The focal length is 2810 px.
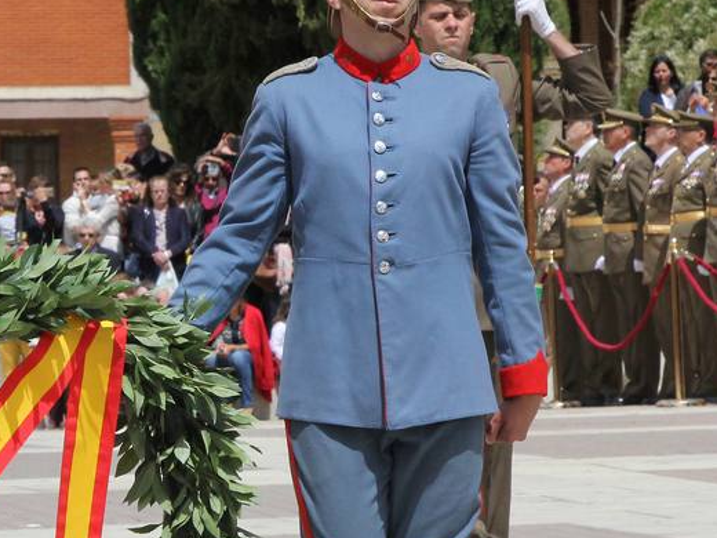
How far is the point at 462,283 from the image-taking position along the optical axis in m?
6.37

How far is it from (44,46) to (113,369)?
48.1 meters

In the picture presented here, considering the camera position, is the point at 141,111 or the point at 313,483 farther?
the point at 141,111

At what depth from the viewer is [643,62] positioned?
4385 cm

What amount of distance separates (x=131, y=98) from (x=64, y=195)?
7.59 ft

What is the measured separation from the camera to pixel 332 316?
247 inches

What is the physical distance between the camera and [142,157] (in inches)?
1050

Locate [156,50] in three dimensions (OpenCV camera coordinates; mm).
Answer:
(-2733, -2958, 38015)

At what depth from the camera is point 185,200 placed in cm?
2466

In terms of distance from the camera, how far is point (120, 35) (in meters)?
53.9

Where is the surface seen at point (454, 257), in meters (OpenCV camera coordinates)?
(0.22, -0.03, 6.36)

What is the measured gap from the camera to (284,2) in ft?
115

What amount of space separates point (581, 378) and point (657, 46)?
2112 cm

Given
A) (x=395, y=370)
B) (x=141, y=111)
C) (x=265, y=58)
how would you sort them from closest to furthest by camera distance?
(x=395, y=370) < (x=265, y=58) < (x=141, y=111)

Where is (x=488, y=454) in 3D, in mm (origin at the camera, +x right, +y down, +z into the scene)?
(487, 694, 10529)

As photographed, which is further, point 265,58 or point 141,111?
point 141,111

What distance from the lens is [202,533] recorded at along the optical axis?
6.08 metres

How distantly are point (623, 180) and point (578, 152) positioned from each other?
73 centimetres

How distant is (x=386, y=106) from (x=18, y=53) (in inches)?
1888

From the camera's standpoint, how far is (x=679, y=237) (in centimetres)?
2226

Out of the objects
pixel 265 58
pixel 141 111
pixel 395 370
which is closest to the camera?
pixel 395 370

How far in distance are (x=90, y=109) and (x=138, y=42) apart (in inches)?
598
